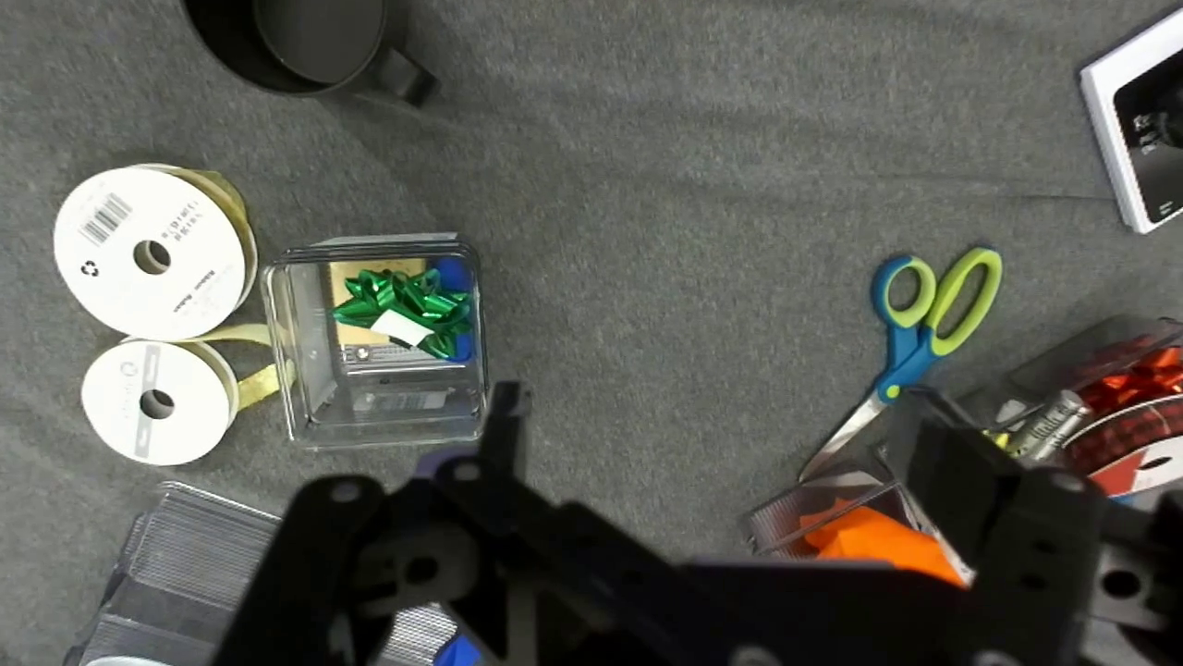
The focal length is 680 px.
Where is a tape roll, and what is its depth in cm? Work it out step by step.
Position in the image: (153, 239)
Edge pixels: (156, 165), (156, 339)
Apparent size = 339 - 165 = 174 px
Physical size ≈ 10.2 cm
Distance = focal length × physical size / apparent size = 680 × 10.2 / 174 = 39.9 cm
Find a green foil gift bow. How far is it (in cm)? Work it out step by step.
Position in the image: (432, 306)
Edge pixels: (345, 281), (470, 326)
Apparent size = √((470 - 345)² + (326 - 281)²) = 133 px
Physical size ≈ 6.6 cm
Distance = focal length × physical size / apparent size = 680 × 6.6 / 133 = 33.7 cm
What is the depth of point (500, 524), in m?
0.099
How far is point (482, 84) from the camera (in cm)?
39.3
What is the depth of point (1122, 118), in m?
0.431
